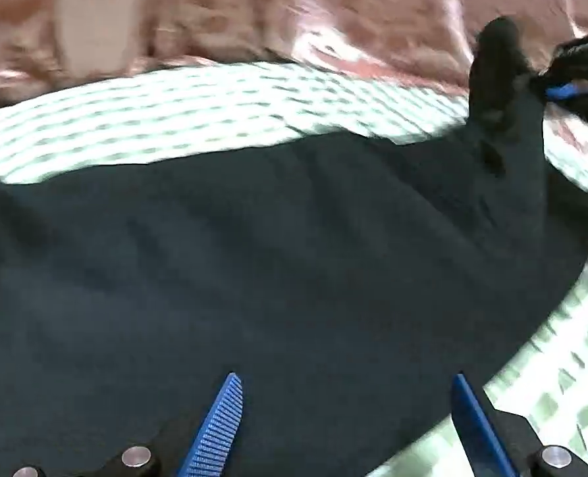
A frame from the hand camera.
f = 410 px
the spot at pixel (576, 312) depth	23.7 centimetres.
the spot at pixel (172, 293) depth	19.7 centimetres.
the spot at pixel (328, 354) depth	18.4 centimetres.
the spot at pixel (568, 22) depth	44.1 centimetres.
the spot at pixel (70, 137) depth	31.0 centimetres.
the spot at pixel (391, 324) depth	20.5 centimetres.
